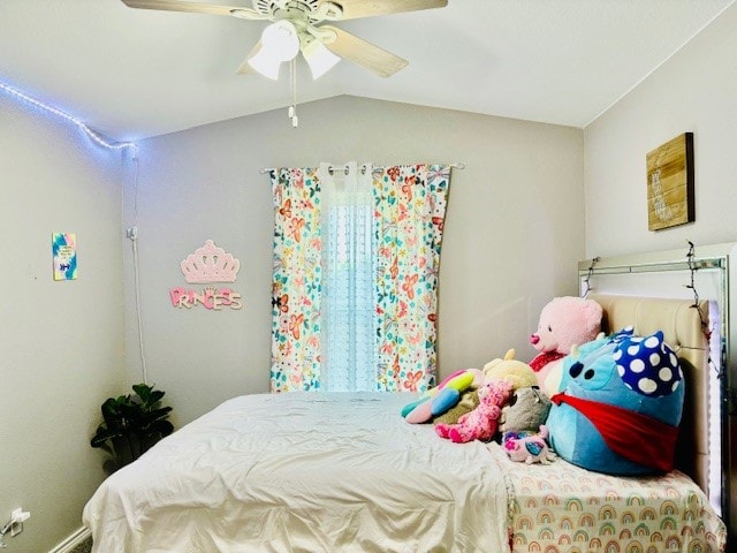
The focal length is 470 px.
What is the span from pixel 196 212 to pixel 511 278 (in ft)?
7.03

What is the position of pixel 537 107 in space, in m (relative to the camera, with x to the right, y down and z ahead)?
(1.01, -1.01, 2.78)

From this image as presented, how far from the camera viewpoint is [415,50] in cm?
229

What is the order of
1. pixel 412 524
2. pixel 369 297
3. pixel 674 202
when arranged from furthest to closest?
pixel 369 297 > pixel 674 202 > pixel 412 524

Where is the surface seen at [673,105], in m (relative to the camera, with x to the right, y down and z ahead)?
(1.31, -0.73, 2.00)

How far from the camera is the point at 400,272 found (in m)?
2.98

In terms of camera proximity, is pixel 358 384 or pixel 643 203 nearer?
pixel 643 203

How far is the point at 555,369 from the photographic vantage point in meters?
2.13

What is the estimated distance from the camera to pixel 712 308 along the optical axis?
1.66 meters

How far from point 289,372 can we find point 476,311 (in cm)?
127

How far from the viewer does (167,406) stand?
315 cm

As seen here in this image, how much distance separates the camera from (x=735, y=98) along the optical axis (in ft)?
5.31

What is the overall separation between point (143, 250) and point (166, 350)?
2.30 feet

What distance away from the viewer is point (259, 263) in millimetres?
3104

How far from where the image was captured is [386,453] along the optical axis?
1836 mm

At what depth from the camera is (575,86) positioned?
2.44 m

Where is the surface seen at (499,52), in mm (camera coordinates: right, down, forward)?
(613, -1050, 2182)

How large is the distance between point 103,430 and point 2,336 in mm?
938

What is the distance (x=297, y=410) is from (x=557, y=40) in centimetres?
214

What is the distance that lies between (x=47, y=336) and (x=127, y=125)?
133 cm

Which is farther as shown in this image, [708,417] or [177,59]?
[177,59]

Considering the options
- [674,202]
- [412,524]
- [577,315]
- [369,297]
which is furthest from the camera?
[369,297]

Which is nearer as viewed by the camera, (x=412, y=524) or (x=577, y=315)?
(x=412, y=524)
